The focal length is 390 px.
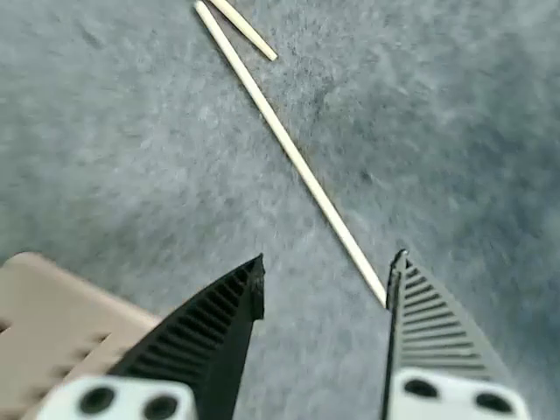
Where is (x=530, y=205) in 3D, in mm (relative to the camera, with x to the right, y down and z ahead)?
(124, -2, 195)

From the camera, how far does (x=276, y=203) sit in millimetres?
212

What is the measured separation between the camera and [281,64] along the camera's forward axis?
0.197m

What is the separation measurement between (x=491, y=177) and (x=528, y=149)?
2.1 cm

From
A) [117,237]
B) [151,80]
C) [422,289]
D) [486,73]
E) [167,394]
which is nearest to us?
[167,394]

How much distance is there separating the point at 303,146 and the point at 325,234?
0.158ft

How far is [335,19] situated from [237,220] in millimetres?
112

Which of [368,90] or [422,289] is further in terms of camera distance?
[368,90]

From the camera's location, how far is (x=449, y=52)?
0.185 meters

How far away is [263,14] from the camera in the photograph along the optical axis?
19.4 centimetres

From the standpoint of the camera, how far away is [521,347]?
212 mm

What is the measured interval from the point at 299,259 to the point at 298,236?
1.3 centimetres

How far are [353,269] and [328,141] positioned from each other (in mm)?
70

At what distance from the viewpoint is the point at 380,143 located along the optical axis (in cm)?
19.8

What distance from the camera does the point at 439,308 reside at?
0.321 feet

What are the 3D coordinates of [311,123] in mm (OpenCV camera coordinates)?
(17, -44, 201)

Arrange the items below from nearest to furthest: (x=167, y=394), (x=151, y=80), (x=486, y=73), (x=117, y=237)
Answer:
(x=167, y=394)
(x=486, y=73)
(x=151, y=80)
(x=117, y=237)

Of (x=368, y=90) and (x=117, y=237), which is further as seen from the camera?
(x=117, y=237)

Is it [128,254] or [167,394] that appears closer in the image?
[167,394]

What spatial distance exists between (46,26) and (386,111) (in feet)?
0.595

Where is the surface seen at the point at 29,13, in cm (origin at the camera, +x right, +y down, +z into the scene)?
(-13.2, -10.3, 20.7)

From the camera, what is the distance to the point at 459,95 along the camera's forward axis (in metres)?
0.187

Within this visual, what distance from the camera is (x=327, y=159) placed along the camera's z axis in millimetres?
203
